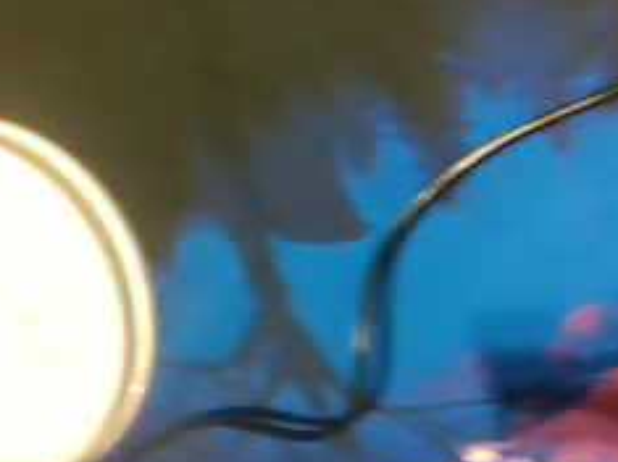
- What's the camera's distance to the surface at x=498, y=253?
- 38.5 centimeters, roughly.
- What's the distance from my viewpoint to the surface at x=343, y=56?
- The surface at x=343, y=56 sits about 38.7 centimeters away.
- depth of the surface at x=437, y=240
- Depth: 39.0 centimeters.
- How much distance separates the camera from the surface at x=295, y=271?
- 40.8 centimeters or so.
